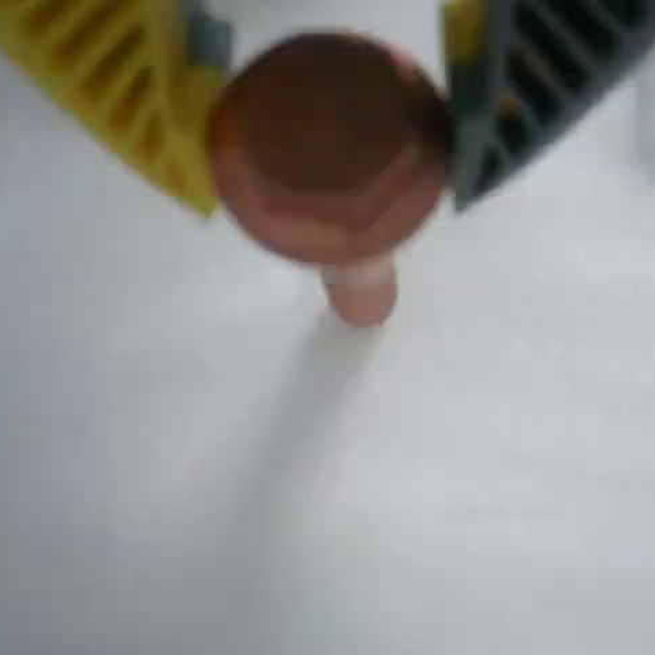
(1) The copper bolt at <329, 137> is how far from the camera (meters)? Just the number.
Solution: 0.08
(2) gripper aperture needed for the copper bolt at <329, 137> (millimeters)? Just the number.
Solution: 32
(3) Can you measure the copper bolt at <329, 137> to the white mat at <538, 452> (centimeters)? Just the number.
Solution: 15
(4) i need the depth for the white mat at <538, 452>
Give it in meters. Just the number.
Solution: 0.20
